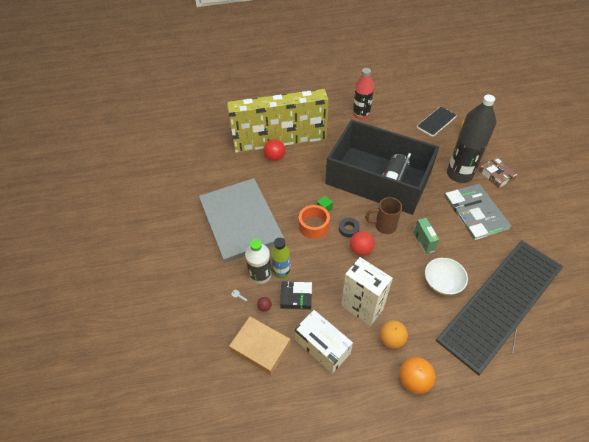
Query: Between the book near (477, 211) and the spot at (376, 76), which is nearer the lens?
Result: The book near (477, 211).
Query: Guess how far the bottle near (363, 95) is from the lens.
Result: 1.63 m.
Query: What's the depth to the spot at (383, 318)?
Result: 1.25 m.
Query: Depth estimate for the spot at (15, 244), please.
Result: 1.42 m.
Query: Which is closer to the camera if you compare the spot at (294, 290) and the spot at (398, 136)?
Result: The spot at (294, 290).
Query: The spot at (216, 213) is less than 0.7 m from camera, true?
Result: No.
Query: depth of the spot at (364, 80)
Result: 1.60 m.
